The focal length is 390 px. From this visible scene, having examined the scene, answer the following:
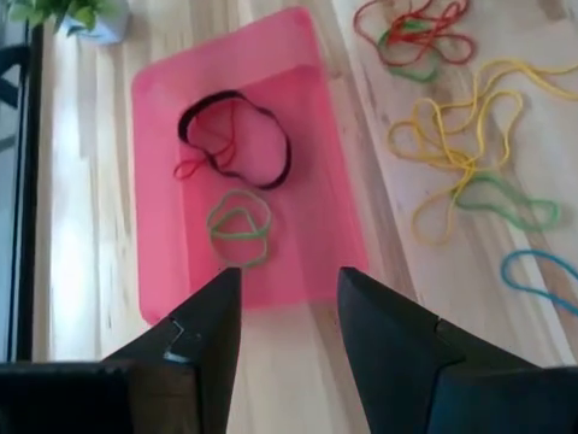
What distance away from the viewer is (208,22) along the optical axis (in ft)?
1.537

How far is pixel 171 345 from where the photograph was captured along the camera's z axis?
0.062m

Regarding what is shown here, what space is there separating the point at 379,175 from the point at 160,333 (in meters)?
0.311

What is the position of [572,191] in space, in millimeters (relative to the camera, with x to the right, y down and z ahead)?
(213, -19, 307)

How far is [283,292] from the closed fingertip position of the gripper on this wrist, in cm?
24.5

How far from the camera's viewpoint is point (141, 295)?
0.315 meters

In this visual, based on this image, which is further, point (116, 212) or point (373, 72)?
point (116, 212)

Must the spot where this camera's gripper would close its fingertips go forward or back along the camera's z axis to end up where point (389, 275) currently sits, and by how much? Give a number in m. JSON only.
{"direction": "forward", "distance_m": 0.219}

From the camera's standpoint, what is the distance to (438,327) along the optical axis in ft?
0.240

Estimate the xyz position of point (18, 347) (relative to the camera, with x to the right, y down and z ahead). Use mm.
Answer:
(-297, 144, 403)

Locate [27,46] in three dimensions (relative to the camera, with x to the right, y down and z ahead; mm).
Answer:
(-375, -244, 529)

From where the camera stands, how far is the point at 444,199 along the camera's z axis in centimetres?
33.3

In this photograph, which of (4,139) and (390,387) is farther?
(4,139)

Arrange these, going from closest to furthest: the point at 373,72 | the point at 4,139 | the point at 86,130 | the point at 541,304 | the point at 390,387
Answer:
the point at 390,387, the point at 541,304, the point at 373,72, the point at 86,130, the point at 4,139

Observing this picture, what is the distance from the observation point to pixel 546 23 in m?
0.349

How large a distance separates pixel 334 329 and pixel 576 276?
0.590 feet

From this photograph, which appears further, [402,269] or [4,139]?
[4,139]

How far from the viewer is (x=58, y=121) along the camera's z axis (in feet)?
1.656

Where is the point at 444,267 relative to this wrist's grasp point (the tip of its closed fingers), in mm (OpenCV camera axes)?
(121, 20, 208)

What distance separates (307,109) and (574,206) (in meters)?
0.237

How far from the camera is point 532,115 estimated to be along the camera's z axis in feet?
1.086

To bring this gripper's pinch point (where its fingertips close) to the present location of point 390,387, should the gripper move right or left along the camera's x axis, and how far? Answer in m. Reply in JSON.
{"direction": "right", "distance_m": 0.017}

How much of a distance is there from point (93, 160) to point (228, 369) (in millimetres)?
456

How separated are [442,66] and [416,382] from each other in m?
0.360

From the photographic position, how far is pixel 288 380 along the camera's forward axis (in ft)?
1.077

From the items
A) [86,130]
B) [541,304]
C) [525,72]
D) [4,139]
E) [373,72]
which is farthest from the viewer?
[4,139]

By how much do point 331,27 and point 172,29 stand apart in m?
0.208
